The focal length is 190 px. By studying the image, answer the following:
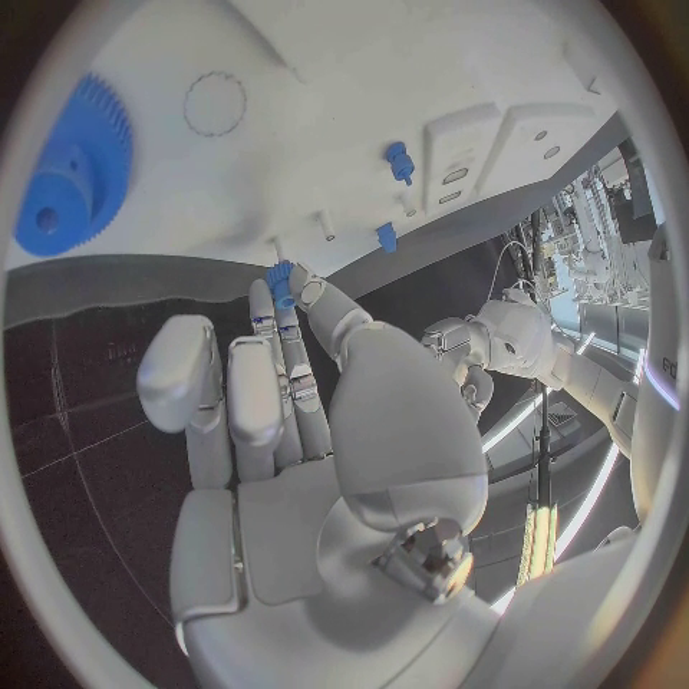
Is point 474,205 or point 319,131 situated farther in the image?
point 474,205

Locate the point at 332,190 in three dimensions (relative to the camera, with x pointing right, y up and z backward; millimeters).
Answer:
(-4, 85, -118)

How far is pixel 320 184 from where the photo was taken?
0.108 metres

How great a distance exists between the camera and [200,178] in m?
0.064

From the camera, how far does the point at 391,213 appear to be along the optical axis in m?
0.179

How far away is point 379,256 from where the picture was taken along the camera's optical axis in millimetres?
315

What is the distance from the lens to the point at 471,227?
1.005 ft

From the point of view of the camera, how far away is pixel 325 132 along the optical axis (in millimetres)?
72

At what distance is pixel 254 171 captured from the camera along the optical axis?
3.07 inches

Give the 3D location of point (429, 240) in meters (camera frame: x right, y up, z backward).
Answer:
(0.170, 0.154, -0.319)

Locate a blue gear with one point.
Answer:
(69, 171)

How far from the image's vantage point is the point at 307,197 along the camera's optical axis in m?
0.116

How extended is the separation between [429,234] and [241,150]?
0.308 meters

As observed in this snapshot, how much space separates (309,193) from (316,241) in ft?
0.238

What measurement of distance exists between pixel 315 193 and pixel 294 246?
0.213ft

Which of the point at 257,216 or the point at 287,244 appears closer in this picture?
the point at 257,216

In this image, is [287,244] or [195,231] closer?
[195,231]

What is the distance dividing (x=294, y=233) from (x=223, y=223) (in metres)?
0.064
